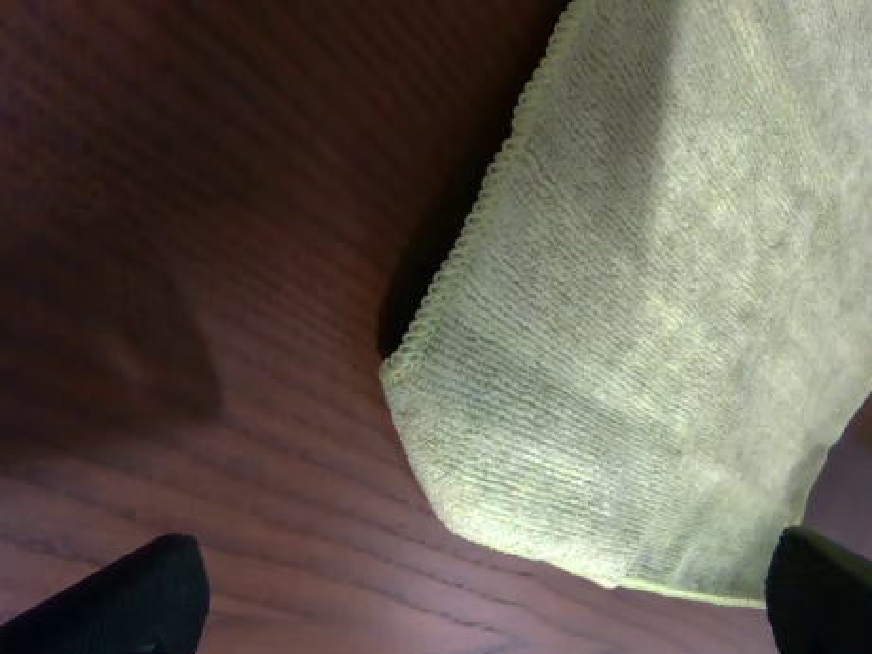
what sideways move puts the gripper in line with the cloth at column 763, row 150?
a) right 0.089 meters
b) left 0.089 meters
a
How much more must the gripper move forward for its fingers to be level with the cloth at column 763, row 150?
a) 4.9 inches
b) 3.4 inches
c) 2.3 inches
a
